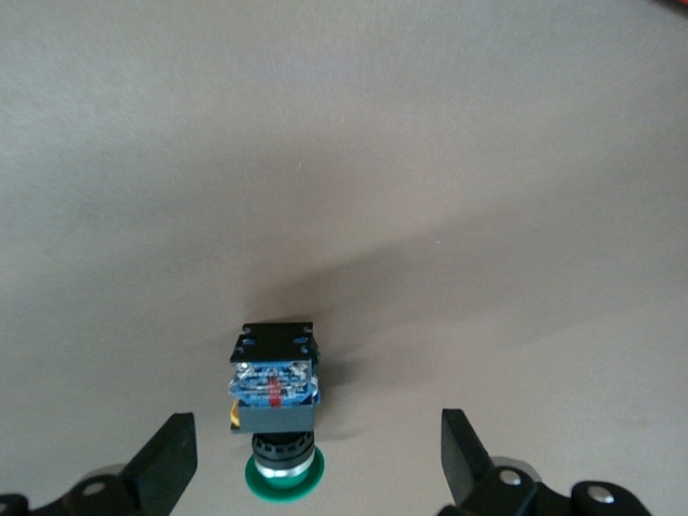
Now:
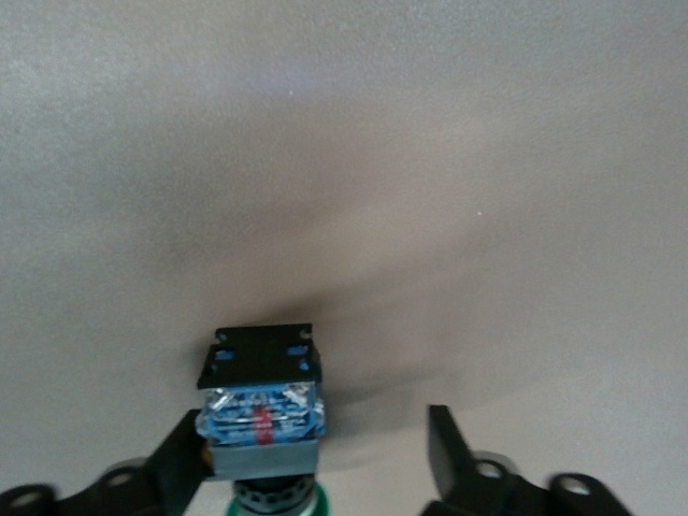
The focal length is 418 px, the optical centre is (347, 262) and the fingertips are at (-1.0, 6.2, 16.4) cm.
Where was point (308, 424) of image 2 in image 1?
[306, 392]
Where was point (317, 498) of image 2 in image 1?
[314, 453]
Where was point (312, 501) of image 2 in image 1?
[311, 455]
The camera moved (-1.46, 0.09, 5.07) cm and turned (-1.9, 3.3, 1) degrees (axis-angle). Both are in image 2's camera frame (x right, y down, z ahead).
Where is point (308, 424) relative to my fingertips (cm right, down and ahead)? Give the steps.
Same point in image 1: (306, 392)
Lens distortion: small
Without the rotation = (306, 392) rotated by (1.9, -3.3, -1) degrees = (284, 379)
Disparity in y = 379 - 424 = -45 px
Pixels from centre = 379 - 262 = 117 px
Depth = (focal length * move down - pixels from centre * move ahead) / disparity = (418 * 0.09 - 117 * 5.07) / (-45) = (37.62 - 593.19) / (-45) = -555.57 / (-45) = 12.3 cm
Right of the camera = (x - centre x) * depth / focal length = (308 - 347) * 12.3 / 418 = -1.1 cm
Down from the camera = (y - centre y) * depth / focal length = (424 - 262) * 12.3 / 418 = 4.8 cm
Offset = (right, down, depth) - fingertips = (-1.1, 4.8, 12.3) - (-1.0, 6.2, 16.4) = (-0.1, -1.4, -4.1) cm
Would the fingertips close on that exact spot? maybe
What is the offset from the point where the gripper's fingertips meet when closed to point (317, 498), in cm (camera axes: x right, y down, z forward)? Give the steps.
Same point in image 1: (314, 453)
Lens distortion: small
Without the rotation = (314, 453) rotated by (1.9, -3.3, -1) degrees = (293, 438)
Disparity in y = 438 - 498 = -60 px
Pixels from centre = 438 - 262 = 176 px
Depth = (focal length * move down - pixels from centre * move ahead) / disparity = (418 * 0.09 - 176 * 5.07) / (-60) = (37.62 - 892.32) / (-60) = -854.7 / (-60) = 14.2 cm
Right of the camera = (x - centre x) * depth / focal length = (317 - 347) * 14.2 / 418 = -1.0 cm
Down from the camera = (y - centre y) * depth / focal length = (498 - 262) * 14.2 / 418 = 8.0 cm
Offset = (right, down, depth) - fingertips = (-1.0, 8.0, 14.2) - (-1.0, 6.2, 16.4) = (0.0, 1.8, -2.2) cm
Would the fingertips close on that exact spot? maybe
